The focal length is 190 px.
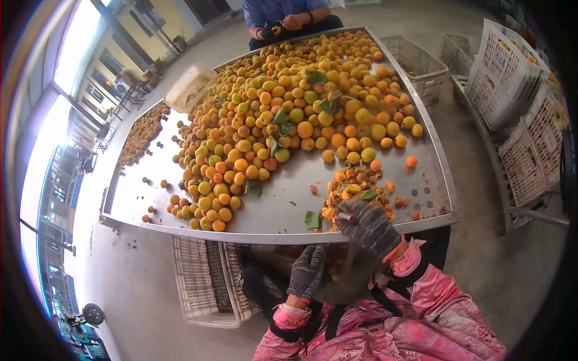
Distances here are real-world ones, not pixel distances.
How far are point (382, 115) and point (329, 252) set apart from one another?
1.766ft

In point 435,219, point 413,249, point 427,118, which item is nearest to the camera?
point 413,249

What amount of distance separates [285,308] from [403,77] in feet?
2.486

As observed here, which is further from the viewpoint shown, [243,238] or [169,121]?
[169,121]

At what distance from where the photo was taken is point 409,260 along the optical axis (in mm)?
239

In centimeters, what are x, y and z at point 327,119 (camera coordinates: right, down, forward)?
(10.1, -15.4, 52.0)

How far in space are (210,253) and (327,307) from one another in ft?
2.522

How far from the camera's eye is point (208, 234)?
499 millimetres

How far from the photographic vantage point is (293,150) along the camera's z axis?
1.927ft

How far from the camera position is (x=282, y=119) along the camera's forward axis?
534 mm

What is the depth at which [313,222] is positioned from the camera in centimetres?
46.4

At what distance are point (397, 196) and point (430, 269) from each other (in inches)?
8.68

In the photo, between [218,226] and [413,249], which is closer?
[413,249]

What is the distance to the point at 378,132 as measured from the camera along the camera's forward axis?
48.5cm

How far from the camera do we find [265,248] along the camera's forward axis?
763mm

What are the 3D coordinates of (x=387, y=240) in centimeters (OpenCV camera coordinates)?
(15.7, 11.4, 26.2)

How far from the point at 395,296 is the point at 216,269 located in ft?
2.962

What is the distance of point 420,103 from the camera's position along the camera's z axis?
0.443 meters

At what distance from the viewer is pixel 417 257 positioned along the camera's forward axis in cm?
23.8

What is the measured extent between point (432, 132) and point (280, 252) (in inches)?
30.29

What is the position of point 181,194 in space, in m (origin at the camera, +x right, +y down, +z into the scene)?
(-0.469, 0.098, 0.673)

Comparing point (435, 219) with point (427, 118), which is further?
point (427, 118)

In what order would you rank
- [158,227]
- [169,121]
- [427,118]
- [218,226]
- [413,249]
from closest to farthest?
[413,249]
[427,118]
[218,226]
[158,227]
[169,121]
